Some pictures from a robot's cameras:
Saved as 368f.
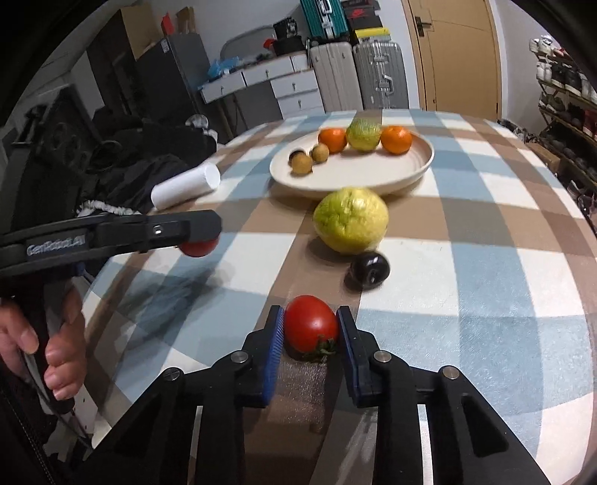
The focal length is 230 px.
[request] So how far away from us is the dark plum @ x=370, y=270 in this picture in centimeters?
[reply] 14.1
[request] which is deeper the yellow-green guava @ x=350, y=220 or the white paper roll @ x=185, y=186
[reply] white paper roll
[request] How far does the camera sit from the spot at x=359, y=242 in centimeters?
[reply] 15.3
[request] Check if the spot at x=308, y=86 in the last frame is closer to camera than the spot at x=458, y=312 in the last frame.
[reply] No
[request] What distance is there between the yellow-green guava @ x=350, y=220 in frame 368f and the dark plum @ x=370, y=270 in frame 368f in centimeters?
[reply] 3.6
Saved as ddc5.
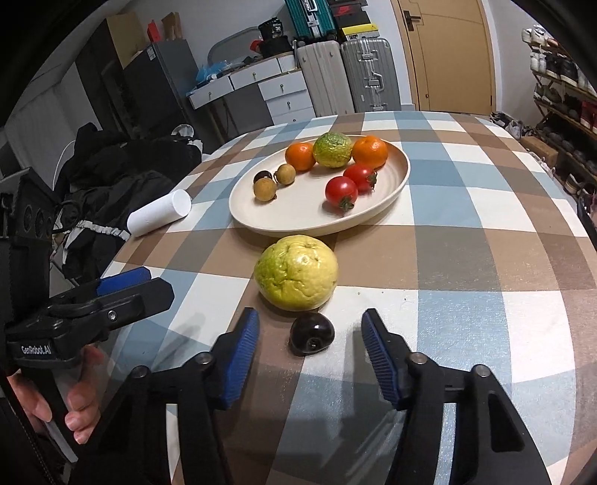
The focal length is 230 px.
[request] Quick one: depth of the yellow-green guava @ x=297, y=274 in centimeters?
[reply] 13.2
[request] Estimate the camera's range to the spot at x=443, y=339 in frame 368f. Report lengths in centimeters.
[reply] 11.6
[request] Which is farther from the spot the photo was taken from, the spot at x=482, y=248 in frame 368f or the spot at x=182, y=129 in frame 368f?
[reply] spot at x=182, y=129 in frame 368f
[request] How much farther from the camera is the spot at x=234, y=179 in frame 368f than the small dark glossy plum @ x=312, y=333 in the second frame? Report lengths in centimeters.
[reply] 22.1
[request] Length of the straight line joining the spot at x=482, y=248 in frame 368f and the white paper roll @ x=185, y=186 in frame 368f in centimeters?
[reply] 39.7
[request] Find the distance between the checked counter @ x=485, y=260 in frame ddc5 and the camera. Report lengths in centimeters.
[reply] 14.3
